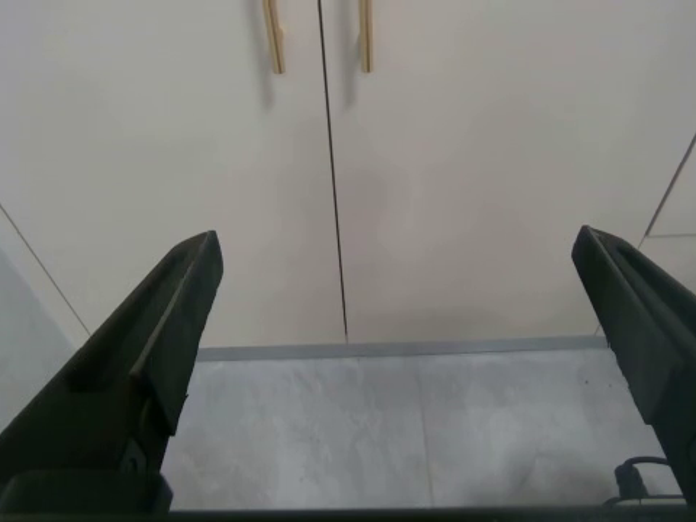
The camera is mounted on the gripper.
What's the camera depth reading for the point at <548, 332>?
A. 74.6 cm B. 48.8 cm C. 32.0 cm
Answer: A.
Do you think the point at <312, 331> or the point at <589, 171> is closer to the camera?
A. the point at <312, 331> B. the point at <589, 171>
Answer: B.
Could you estimate how far the point at <435, 418> is from the camera?
A. 78.0 cm B. 41.7 cm
Answer: A.
Find out if the point at <354, 86> is farther than 20 cm from the camera
A. Yes B. No
Answer: A.
the depth at the point at <267, 395>?
A. 37.9 cm B. 82.7 cm C. 17.4 cm D. 8.0 cm
Answer: B.
From the camera, how far is the point at <498, 94>?
A. 47.3 cm B. 32.8 cm C. 98.4 cm D. 68.3 cm
Answer: A.
